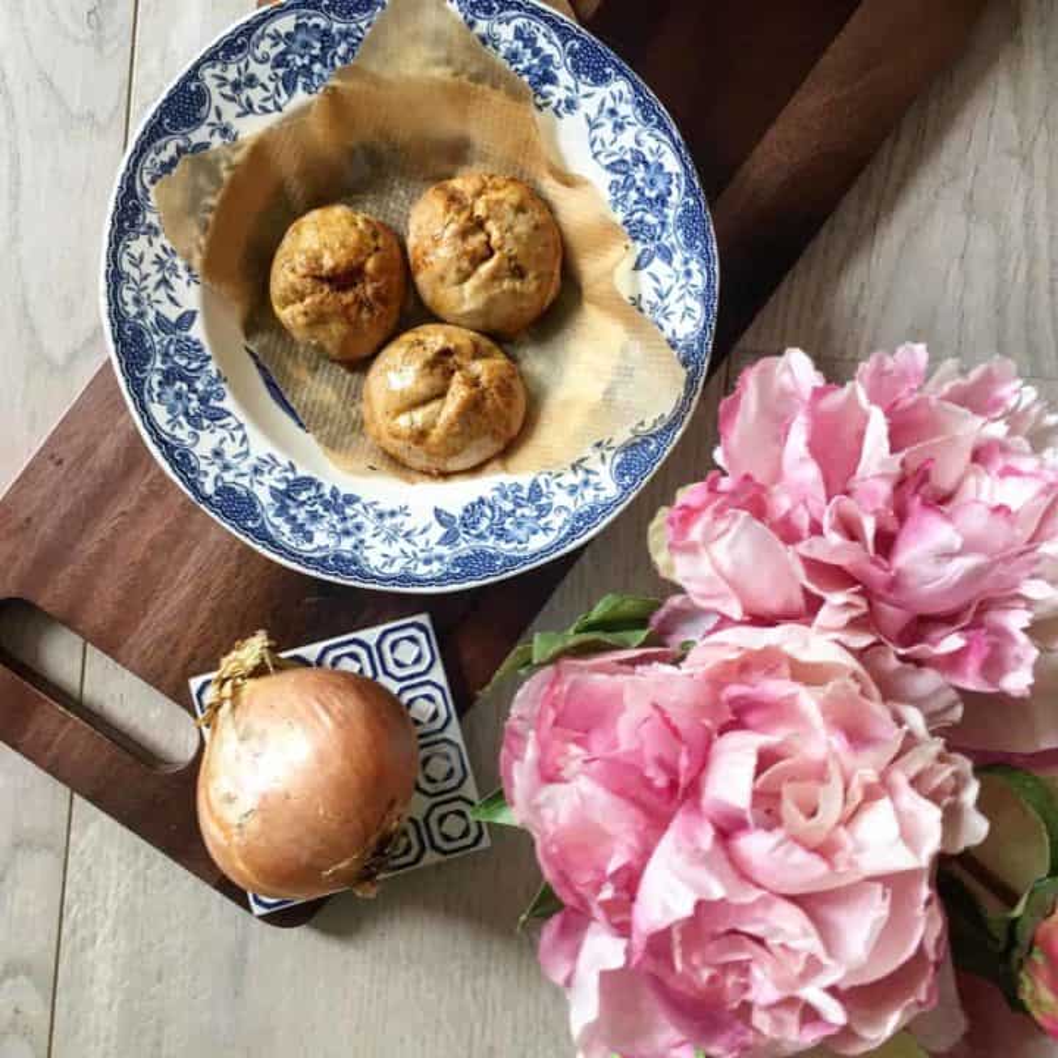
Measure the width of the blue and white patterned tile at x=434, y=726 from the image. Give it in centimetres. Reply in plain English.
10.3 cm or so.

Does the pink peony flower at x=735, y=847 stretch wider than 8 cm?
Yes.

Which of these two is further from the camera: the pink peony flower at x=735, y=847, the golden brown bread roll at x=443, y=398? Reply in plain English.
The golden brown bread roll is deeper.

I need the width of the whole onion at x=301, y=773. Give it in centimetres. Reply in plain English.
roughly 8.6 cm

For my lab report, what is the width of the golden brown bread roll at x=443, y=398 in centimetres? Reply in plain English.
About 6.2 cm.

